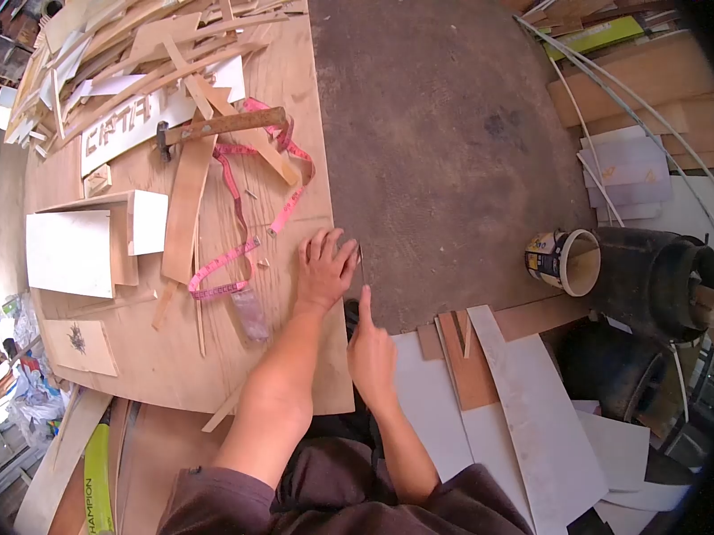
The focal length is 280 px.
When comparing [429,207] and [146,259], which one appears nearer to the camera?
[146,259]

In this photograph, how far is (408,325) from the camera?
1324 mm

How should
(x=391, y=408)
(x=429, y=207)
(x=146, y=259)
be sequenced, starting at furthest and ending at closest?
(x=429, y=207) → (x=146, y=259) → (x=391, y=408)

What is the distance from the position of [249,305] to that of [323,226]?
0.676 feet

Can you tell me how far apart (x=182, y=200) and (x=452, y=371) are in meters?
1.182

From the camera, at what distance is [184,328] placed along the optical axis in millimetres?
518

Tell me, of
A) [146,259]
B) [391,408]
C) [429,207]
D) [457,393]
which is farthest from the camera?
[429,207]

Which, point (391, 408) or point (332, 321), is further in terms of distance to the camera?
point (332, 321)

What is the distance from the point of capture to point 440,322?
130.5cm

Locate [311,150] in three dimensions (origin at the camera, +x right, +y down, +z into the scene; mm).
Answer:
(-86, -227, 492)

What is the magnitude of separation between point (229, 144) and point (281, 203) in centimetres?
17.0

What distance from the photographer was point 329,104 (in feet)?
3.823

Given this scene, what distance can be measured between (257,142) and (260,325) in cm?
35.8

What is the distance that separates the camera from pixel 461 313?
1.319m

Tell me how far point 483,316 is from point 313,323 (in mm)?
1124

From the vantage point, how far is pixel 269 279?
515 millimetres

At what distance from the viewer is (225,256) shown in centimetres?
50.0

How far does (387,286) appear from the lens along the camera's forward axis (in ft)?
4.281

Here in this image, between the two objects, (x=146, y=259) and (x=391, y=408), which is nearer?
(x=391, y=408)

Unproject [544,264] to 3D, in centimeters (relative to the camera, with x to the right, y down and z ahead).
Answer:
(93.8, -0.3, 113.6)

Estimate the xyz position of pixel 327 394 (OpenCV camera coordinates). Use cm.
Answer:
(-6.2, 28.4, 56.2)

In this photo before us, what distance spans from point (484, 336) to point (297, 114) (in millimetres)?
1198

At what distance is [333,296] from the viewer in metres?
0.482
